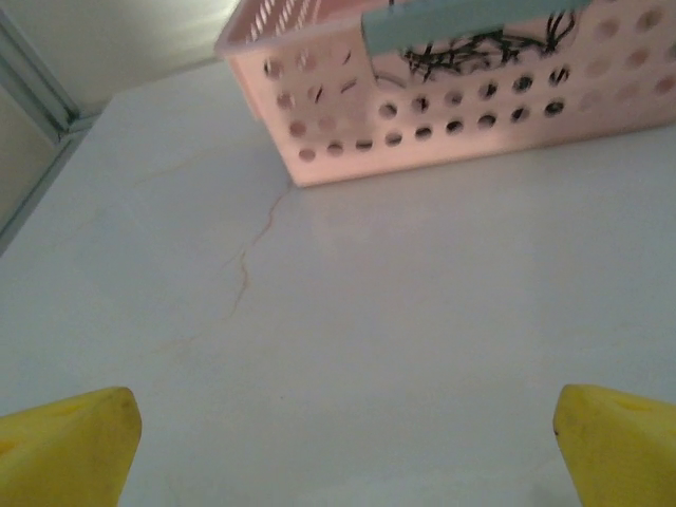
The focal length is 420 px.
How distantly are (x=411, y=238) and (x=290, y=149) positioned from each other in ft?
0.245

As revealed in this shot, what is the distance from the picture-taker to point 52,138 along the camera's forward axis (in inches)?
17.84

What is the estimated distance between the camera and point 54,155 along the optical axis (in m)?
0.411

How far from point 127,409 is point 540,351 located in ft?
0.409

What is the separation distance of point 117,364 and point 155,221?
3.85 inches

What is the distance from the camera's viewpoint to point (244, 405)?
0.506ft

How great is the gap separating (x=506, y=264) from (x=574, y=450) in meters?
0.089

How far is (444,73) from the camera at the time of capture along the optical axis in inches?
6.83

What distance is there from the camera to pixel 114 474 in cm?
8.7

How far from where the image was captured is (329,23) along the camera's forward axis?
15.8 cm

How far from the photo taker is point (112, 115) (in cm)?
38.7

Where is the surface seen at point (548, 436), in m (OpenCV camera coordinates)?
(0.062, 0.054, 0.122)

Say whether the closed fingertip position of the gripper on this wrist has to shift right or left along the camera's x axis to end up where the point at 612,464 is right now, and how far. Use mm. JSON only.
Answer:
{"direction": "right", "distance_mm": 48}

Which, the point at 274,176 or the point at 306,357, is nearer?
the point at 306,357

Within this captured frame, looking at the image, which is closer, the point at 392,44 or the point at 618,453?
the point at 618,453

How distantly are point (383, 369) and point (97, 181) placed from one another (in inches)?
10.57

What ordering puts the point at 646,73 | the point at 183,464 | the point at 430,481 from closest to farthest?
1. the point at 430,481
2. the point at 183,464
3. the point at 646,73

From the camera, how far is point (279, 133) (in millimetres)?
203

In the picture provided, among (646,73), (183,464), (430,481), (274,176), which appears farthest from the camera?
(274,176)

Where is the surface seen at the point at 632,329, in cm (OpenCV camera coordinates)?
(9.7, 2.5, 13.6)

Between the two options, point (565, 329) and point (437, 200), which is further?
point (437, 200)

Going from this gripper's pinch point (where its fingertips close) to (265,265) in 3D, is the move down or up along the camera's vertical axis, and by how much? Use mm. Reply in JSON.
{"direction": "up", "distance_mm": 29}

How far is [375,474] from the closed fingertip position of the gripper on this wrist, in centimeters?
4.9

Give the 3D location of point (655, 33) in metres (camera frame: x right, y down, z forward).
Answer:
(0.122, -0.084, 0.158)

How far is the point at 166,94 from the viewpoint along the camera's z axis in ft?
1.267

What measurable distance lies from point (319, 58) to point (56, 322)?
186 mm

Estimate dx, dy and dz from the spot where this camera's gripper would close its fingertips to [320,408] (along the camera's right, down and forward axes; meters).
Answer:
(-0.008, 0.020, 0.053)
